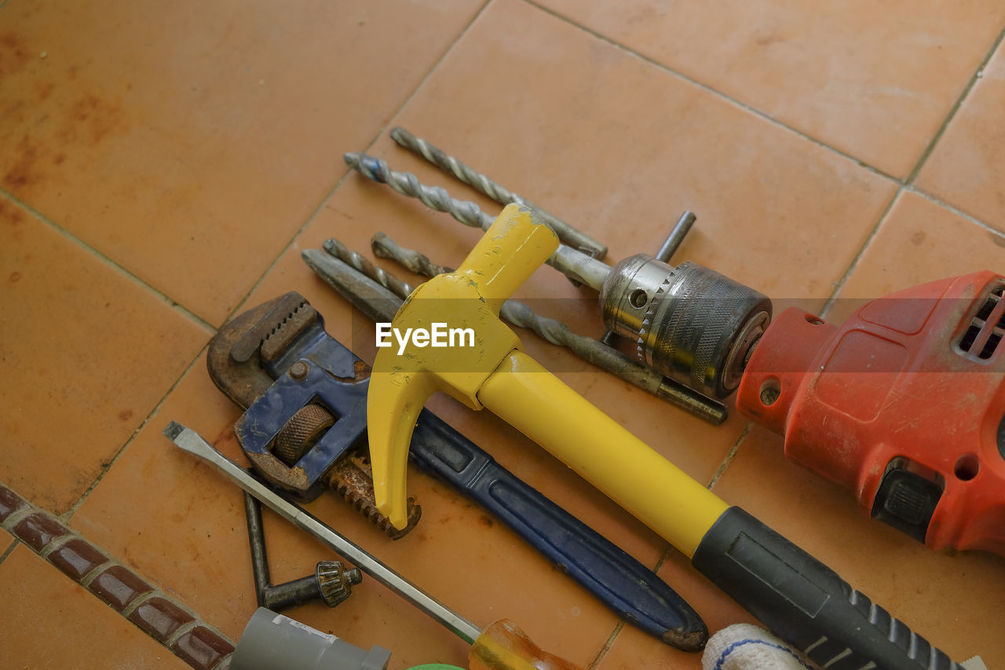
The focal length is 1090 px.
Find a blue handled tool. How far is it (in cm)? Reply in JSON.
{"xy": [332, 455], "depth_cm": 43.2}
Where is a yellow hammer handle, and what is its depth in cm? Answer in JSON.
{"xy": [601, 452], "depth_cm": 41.1}
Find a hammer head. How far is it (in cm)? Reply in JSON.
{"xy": [458, 358], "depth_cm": 41.9}
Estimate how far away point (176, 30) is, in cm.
53.5
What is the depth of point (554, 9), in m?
0.527
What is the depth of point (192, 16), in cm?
53.7
